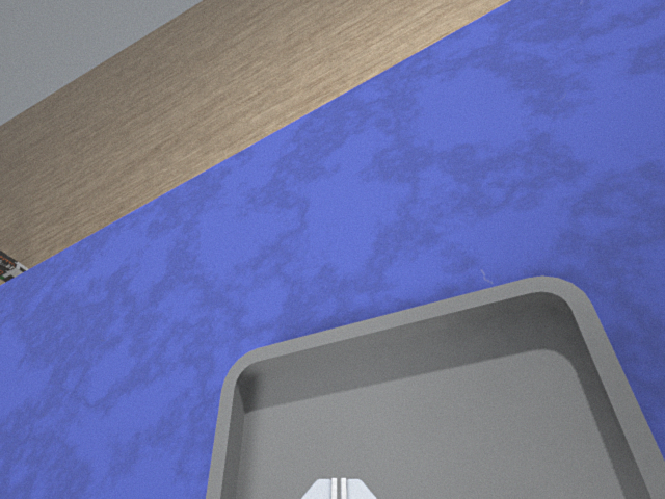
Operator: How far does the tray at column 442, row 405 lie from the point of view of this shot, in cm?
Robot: It's 16.1 cm away.
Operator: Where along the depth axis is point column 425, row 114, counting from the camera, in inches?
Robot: The depth is 10.6 in.
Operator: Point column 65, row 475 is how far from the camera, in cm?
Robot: 21.7 cm, roughly.
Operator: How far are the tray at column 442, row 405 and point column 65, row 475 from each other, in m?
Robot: Roughly 0.176 m.
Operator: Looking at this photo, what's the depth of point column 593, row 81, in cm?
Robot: 22.8 cm from the camera.
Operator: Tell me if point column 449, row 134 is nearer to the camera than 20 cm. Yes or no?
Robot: no
